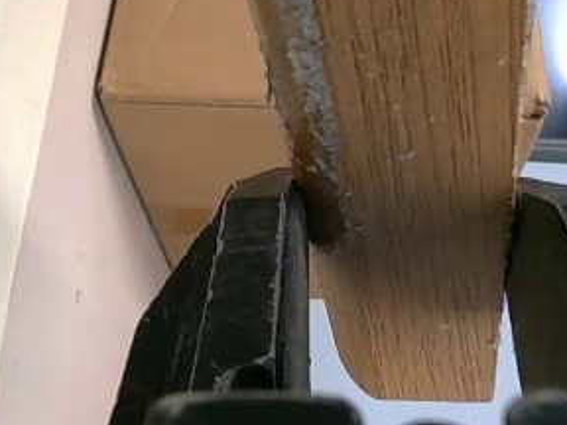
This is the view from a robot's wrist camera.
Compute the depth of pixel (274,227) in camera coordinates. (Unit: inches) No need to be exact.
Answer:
3
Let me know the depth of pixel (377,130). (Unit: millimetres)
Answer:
84
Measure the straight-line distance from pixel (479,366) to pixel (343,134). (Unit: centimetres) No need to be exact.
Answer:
6
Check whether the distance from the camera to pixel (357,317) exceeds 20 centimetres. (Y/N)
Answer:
N.
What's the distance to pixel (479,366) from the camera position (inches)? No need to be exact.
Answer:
5
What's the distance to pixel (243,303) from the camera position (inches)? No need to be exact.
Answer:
3
